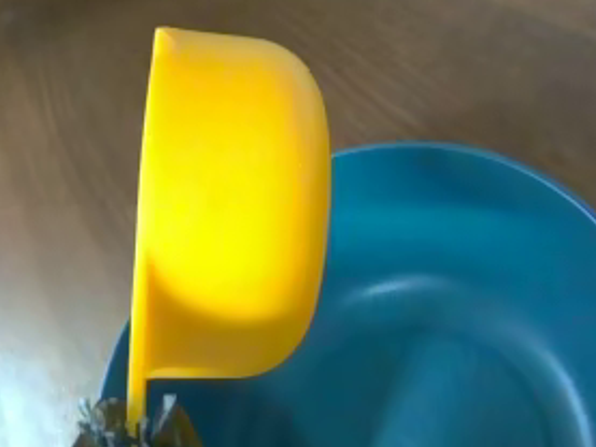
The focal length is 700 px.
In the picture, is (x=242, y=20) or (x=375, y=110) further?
(x=242, y=20)

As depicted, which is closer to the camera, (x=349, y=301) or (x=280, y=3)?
(x=349, y=301)

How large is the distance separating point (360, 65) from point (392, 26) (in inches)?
1.29

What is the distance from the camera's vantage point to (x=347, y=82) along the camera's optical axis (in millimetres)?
437

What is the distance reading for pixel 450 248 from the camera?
0.264 metres

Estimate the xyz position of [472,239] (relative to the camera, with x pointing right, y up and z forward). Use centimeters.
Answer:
(5.7, -0.5, 25.5)

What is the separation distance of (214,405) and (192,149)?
195 mm

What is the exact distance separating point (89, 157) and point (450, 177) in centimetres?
34.8

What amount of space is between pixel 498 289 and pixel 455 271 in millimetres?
17

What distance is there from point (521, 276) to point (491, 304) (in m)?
0.023

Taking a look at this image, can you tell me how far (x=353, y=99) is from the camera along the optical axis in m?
0.425

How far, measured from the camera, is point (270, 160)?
0.106m

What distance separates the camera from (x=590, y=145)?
13.44 inches

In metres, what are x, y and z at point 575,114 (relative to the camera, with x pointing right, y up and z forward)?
(0.125, 0.051, 0.353)

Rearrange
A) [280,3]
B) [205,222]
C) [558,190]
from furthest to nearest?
[280,3] > [558,190] > [205,222]

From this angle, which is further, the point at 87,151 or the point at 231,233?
the point at 87,151

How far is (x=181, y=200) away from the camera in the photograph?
10.1cm

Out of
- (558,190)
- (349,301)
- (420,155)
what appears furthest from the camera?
(349,301)

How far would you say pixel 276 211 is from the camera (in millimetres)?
105

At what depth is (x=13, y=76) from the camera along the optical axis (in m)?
0.667

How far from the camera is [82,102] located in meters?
0.573

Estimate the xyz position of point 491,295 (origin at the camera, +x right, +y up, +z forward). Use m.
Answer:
(0.065, -0.025, 0.265)

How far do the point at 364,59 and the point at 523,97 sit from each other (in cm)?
10.5
